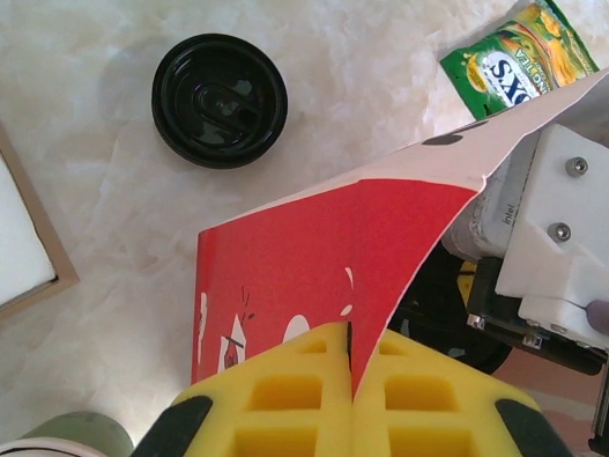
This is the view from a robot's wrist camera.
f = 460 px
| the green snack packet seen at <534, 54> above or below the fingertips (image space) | Above |
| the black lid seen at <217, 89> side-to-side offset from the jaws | Left 0.096 metres |
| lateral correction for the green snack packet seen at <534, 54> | Right |
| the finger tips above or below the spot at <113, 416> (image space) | Above |
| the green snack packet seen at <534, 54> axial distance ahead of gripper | 0.372 metres |
